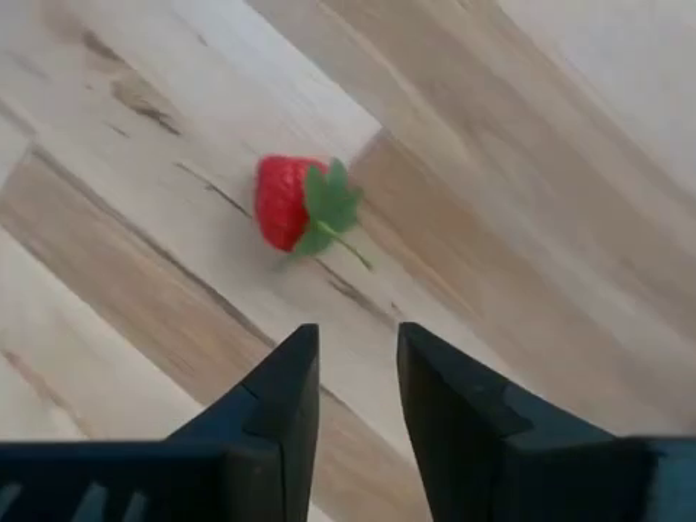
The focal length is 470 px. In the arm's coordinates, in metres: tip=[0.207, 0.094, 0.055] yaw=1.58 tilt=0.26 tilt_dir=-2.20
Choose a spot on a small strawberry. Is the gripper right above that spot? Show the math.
Small strawberry: at (308, 200)
Spot straight below the gripper: (388, 275)
Error right in the image ≈ -0.027 m
Error up in the image ≈ 0.028 m
Image right, in the arm's axes = (cos(yaw), sin(yaw)) = (cos(1.58), sin(1.58)) = (-0.009, 1.000)
Image up, in the arm's axes = (-sin(yaw), cos(yaw)) = (-1.000, -0.009)
Move = error right × image right + error up × image up = -0.027 × (-0.009, 1.000) + 0.028 × (-1.000, -0.009) = (-0.028, -0.027) m
Goal = tip + move = (0.207, 0.094) + (-0.028, -0.027) = (0.179, 0.067) m
Length of the move = √((-0.028)² + (-0.027)²) = 0.039 m
Lined up (within 0.02 m)? 0.039 ≥ 0.02, so no
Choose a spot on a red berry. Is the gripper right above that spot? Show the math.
Red berry: at (283, 218)
Spot straight below the gripper: (388, 275)
Error right in the image ≈ -0.036 m
Error up in the image ≈ 0.021 m
Image right, in the arm's axes = (cos(yaw), sin(yaw)) = (cos(1.58), sin(1.58)) = (-0.009, 1.000)
Image up, in the arm's axes = (-sin(yaw), cos(yaw)) = (-1.000, -0.009)
Move = error right × image right + error up × image up = -0.036 × (-0.009, 1.000) + 0.021 × (-1.000, -0.009) = (-0.021, -0.036) m
Goal = tip + move = (0.207, 0.094) + (-0.021, -0.036) = (0.186, 0.058) m
Length of the move = √((-0.021)² + (-0.036)²) = 0.042 m
Lined up (within 0.02 m)? 0.042 ≥ 0.02, so no
